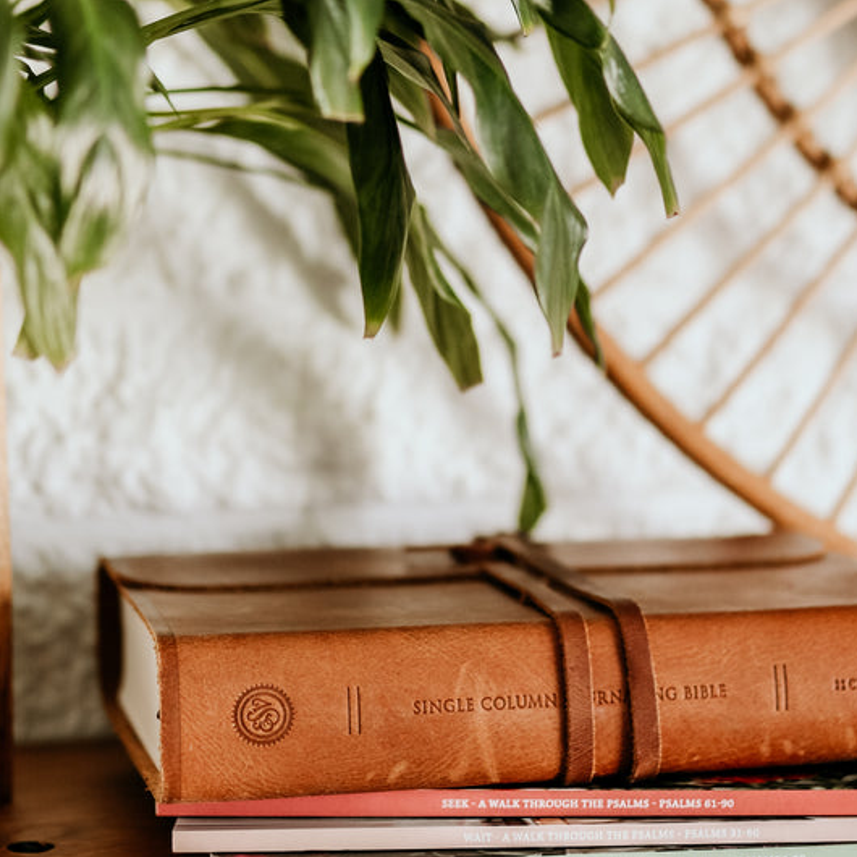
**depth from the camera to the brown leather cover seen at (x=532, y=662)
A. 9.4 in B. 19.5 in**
B

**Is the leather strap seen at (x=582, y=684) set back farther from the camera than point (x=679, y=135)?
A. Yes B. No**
B

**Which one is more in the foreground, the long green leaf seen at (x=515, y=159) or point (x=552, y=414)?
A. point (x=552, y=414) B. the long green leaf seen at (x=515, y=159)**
B

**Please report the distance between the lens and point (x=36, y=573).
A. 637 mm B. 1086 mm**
A

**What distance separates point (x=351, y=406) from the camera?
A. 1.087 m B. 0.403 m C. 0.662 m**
C

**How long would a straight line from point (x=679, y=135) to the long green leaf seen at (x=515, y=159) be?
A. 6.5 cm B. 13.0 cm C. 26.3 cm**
C

